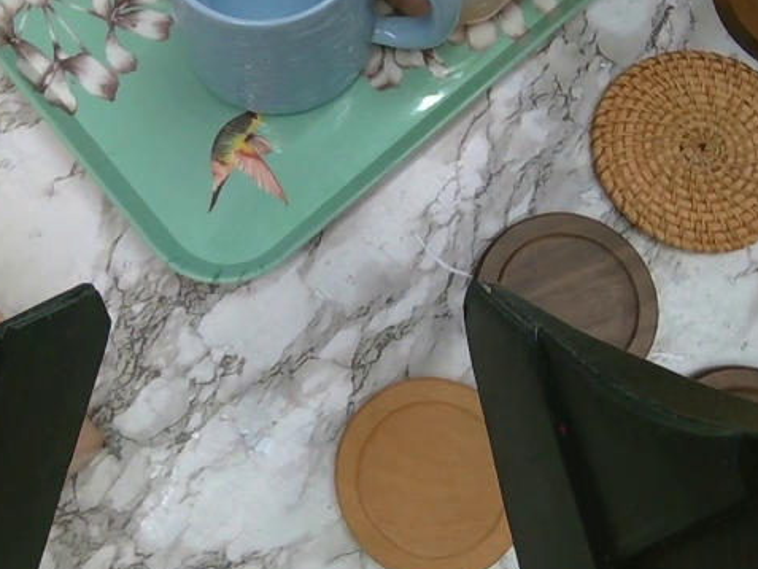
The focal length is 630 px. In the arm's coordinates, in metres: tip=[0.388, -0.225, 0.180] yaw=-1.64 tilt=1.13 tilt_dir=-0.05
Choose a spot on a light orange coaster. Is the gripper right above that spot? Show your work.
Light orange coaster: pixel (420, 496)
Spot straight below the gripper: (307, 339)
Gap right in the image ≈ 0.052 m
Gap up in the image ≈ -0.072 m
Image right, in the arm's axes = (cos(yaw), sin(yaw)) = (cos(-1.64), sin(-1.64)) = (-0.069, -0.998)
Image up, in the arm's axes = (-sin(yaw), cos(yaw)) = (0.998, -0.069)
Move = gap right · image right + gap up · image up = 0.052 · (-0.069, -0.998) + (-0.072) · (0.998, -0.069) = (-0.075, -0.047) m
Goal = tip + move = (0.388, -0.225) + (-0.075, -0.047) = (0.313, -0.272) m
Length of the move = √((-0.075)² + (-0.047)²) = 0.089 m
Lined up (within 0.02 m)? 0.089 ≥ 0.02, so no
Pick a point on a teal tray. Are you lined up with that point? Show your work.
Teal tray: pixel (65, 3)
Spot straight below the gripper: (307, 339)
Gap right in the image ≈ -0.132 m
Gap up in the image ≈ 0.180 m
Image right, in the arm's axes = (cos(yaw), sin(yaw)) = (cos(-1.64), sin(-1.64)) = (-0.069, -0.998)
Image up, in the arm's axes = (-sin(yaw), cos(yaw)) = (0.998, -0.069)
Move = gap right · image right + gap up · image up = -0.132 · (-0.069, -0.998) + 0.180 · (0.998, -0.069) = (0.189, 0.119) m
Goal = tip + move = (0.388, -0.225) + (0.189, 0.119) = (0.577, -0.106) m
Length of the move = √(0.189² + 0.119²) = 0.223 m
Lined up (within 0.02 m)? 0.223 ≥ 0.02, so no
